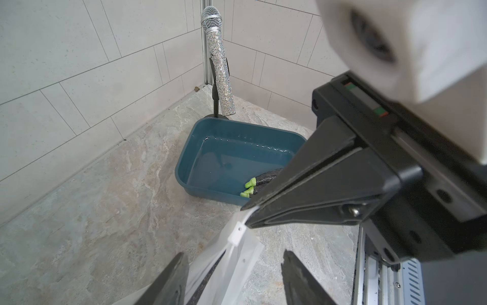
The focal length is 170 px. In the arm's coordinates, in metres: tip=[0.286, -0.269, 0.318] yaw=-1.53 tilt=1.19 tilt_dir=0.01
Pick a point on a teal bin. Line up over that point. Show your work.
Teal bin: pixel (184, 158)
Spot straight below the gripper: (224, 301)
Offset right in the picture ~ -0.119 m
Offset up in the picture ~ 0.273 m
Picture right, in the arm's axes = (cos(yaw), sin(yaw)) = (cos(-1.53), sin(-1.53)) = (0.041, -0.999)
Picture up, in the arm's axes = (-sin(yaw), cos(yaw)) = (0.999, 0.041)
Move = offset right * picture right + offset up * picture up = -0.119 * (0.041, -0.999) + 0.273 * (0.999, 0.041) = (0.268, 0.130) m
Goal = tip + move = (0.286, -0.269) + (0.268, 0.130) = (0.554, -0.139) m
Length of the move = sqrt(0.268**2 + 0.130**2) = 0.298 m
Already lined up (within 0.02 m)? 0.298 >= 0.02, so no
